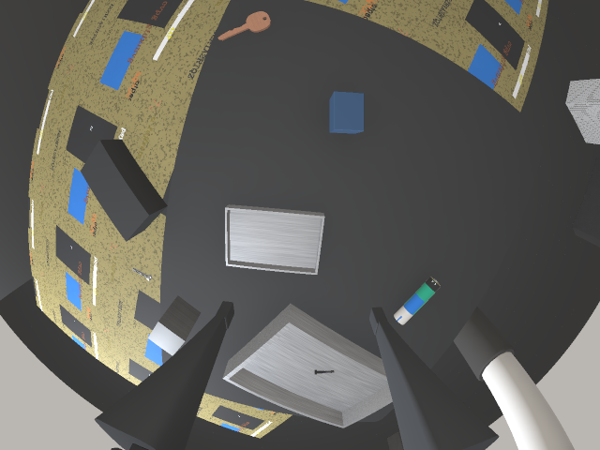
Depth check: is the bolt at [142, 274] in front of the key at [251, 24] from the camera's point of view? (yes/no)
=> no
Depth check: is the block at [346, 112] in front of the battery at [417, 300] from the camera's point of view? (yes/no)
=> yes
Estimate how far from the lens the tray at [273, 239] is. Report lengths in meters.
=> Estimated at 0.25 m.
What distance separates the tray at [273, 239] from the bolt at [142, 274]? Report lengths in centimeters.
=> About 18 cm, straight-line.
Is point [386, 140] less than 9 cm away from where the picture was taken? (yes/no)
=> no
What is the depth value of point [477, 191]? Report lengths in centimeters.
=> 23 cm or so.
